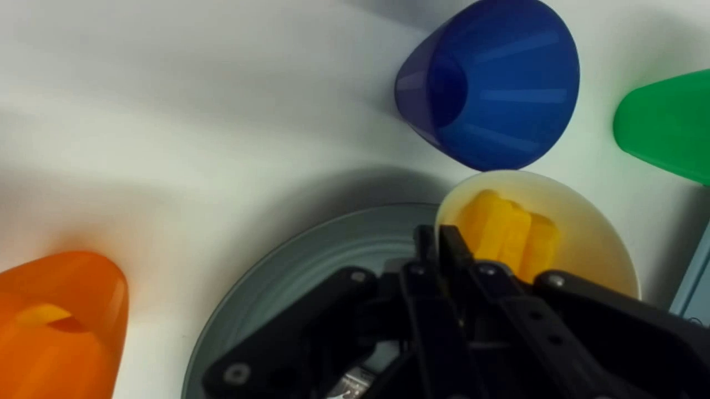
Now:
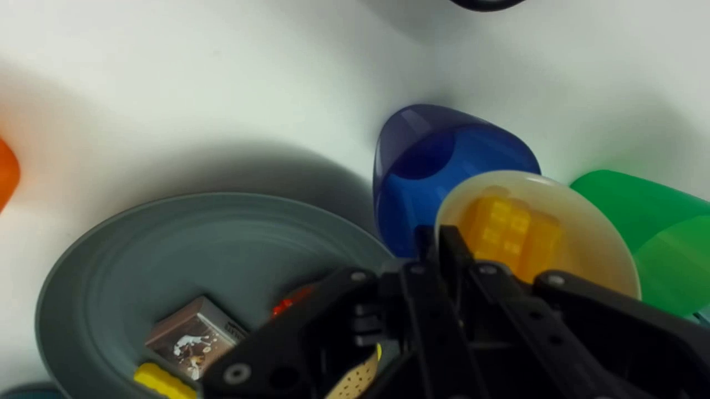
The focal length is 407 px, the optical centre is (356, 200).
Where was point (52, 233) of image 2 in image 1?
[171, 337]
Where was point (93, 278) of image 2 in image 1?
hidden
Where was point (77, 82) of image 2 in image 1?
[166, 175]
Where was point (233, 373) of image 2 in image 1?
on the gripper
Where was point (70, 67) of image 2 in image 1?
[157, 163]
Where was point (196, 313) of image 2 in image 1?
hidden
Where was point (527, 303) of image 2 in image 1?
on the gripper
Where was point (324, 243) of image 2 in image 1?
hidden
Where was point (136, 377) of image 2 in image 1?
out of view
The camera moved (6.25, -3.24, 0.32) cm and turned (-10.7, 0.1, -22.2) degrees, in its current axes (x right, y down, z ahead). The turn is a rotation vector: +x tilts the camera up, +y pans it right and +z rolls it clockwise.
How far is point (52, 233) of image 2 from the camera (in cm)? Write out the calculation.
In image 1: (171, 337)
Lens distortion: small
With the camera's turn undone = (171, 337) rotated by (10.7, -0.1, 22.2) degrees = (152, 182)
Shift in x = 152 − 52 = 100 px
Pixels from centre = 152 − 356 = -204 px
Depth = (focal length × move right − pixels from centre × move ahead) ÷ shift = (407 × 6.25 − (-204) × 0.32) ÷ 100 = (2543.75 − (-65.28)) ÷ 100 = 2609.03 ÷ 100 = 26.1 cm
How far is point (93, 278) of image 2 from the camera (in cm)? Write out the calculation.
In image 1: hidden, so can't triangulate
Estimated depth ≈ 25.4 cm
